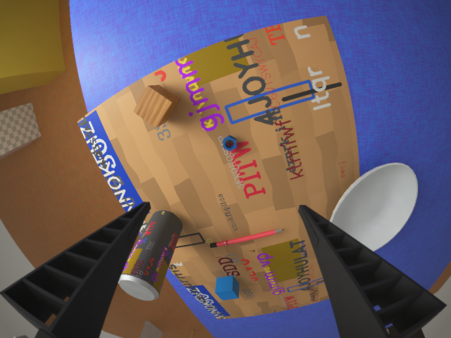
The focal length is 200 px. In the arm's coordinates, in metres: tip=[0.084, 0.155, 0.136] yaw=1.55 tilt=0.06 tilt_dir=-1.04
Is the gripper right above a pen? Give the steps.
Pen: pixel (245, 238)
Spot straight below the gripper: (232, 140)
Error right in the picture: about 0.025 m
Error up in the picture: about -0.155 m
Picture right, in the arm's axes = (cos(yaw), sin(yaw)) = (cos(1.55), sin(1.55)) = (0.021, 1.000)
Picture up, in the arm's axes = (-sin(yaw), cos(yaw)) = (-1.000, 0.021)
Move = error right * picture right + error up * picture up = 0.025 * (0.021, 1.000) + (-0.155) * (-1.000, 0.021) = (0.156, 0.022) m
Goal = tip + move = (0.084, 0.155) + (0.156, 0.022) = (0.240, 0.177) m
Length of the move = sqrt(0.156^2 + 0.022^2) = 0.158 m
Lined up (within 0.02 m)? 0.158 >= 0.02, so no
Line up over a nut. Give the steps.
Nut: pixel (226, 146)
Spot straight below the gripper: (232, 140)
Error right in the picture: about -0.007 m
Error up in the picture: about -0.005 m
Picture right, in the arm's axes = (cos(yaw), sin(yaw)) = (cos(1.55), sin(1.55)) = (0.021, 1.000)
Picture up, in the arm's axes = (-sin(yaw), cos(yaw)) = (-1.000, 0.021)
Move = error right * picture right + error up * picture up = -0.007 * (0.021, 1.000) + (-0.005) * (-1.000, 0.021) = (0.005, -0.007) m
Goal = tip + move = (0.084, 0.155) + (0.005, -0.007) = (0.089, 0.148) m
Length of the move = sqrt(0.005^2 + (-0.007)^2) = 0.009 m
Lined up to begin with (within 0.02 m)? 0.009 < 0.02, so yes
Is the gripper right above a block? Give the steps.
Block: pixel (156, 105)
Spot straight below the gripper: (232, 140)
Error right in the picture: about -0.082 m
Error up in the picture: about 0.049 m
Picture right, in the arm's axes = (cos(yaw), sin(yaw)) = (cos(1.55), sin(1.55)) = (0.021, 1.000)
Picture up, in the arm's axes = (-sin(yaw), cos(yaw)) = (-1.000, 0.021)
Move = error right * picture right + error up * picture up = -0.082 * (0.021, 1.000) + 0.049 * (-1.000, 0.021) = (-0.051, -0.081) m
Goal = tip + move = (0.084, 0.155) + (-0.051, -0.081) = (0.033, 0.074) m
Length of the move = sqrt((-0.051)^2 + (-0.081)^2) = 0.096 m
Lined up (within 0.02 m)? 0.096 >= 0.02, so no
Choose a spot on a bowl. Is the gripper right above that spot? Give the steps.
Bowl: pixel (378, 204)
Spot straight below the gripper: (232, 140)
Error right in the picture: about 0.252 m
Error up in the picture: about -0.092 m
Picture right, in the arm's axes = (cos(yaw), sin(yaw)) = (cos(1.55), sin(1.55)) = (0.021, 1.000)
Picture up, in the arm's axes = (-sin(yaw), cos(yaw)) = (-1.000, 0.021)
Move = error right * picture right + error up * picture up = 0.252 * (0.021, 1.000) + (-0.092) * (-1.000, 0.021) = (0.097, 0.250) m
Goal = tip + move = (0.084, 0.155) + (0.097, 0.250) = (0.181, 0.405) m
Length of the move = sqrt(0.097^2 + 0.250^2) = 0.268 m
Lined up (within 0.02 m)? 0.268 >= 0.02, so no
